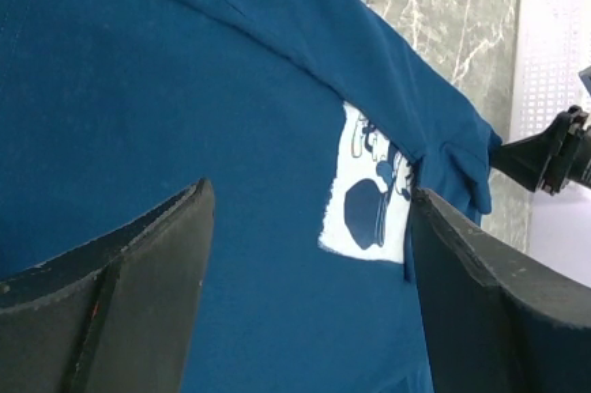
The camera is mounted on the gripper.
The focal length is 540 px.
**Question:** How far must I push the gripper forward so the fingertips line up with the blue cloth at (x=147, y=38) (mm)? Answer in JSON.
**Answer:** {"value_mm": 124}

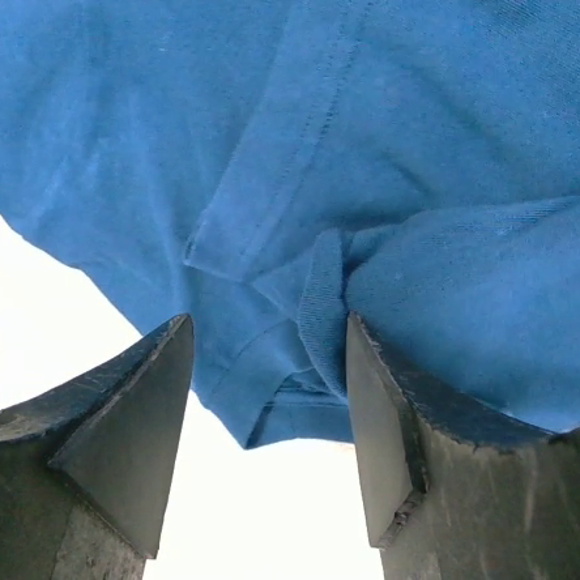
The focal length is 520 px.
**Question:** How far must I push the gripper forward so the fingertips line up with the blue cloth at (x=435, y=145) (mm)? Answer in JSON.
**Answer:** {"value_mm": 52}

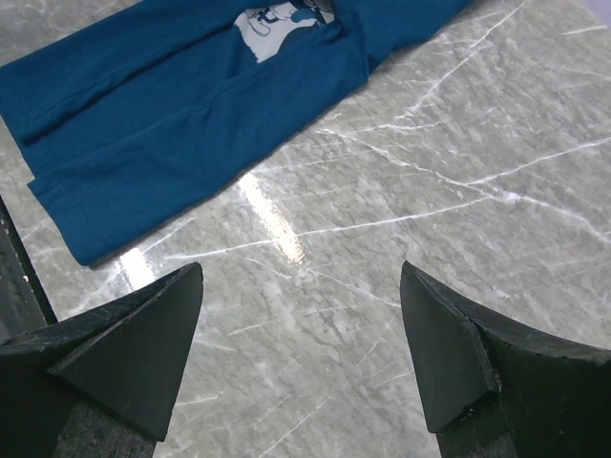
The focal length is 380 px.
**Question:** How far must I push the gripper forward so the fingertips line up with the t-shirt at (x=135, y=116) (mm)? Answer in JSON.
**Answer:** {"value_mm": 257}

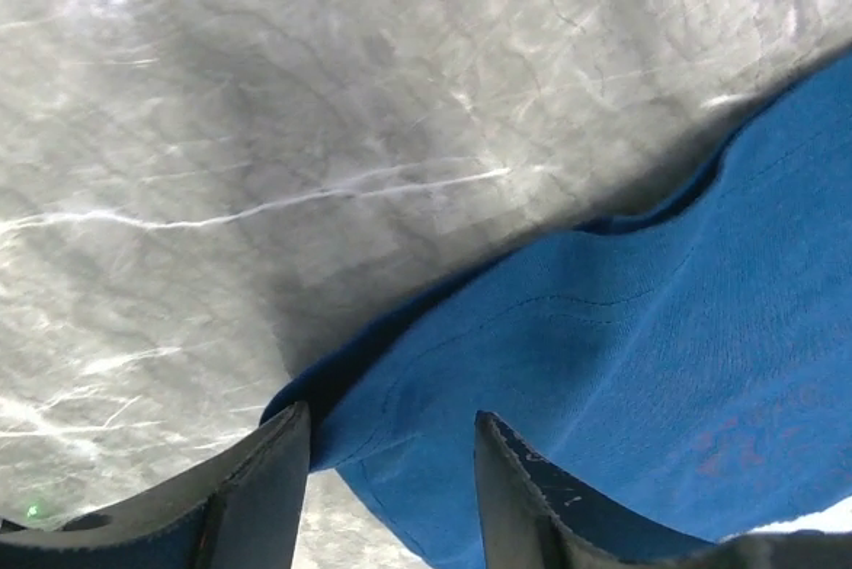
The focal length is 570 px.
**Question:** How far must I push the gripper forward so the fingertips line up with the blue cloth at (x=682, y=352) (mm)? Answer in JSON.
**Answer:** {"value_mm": 42}

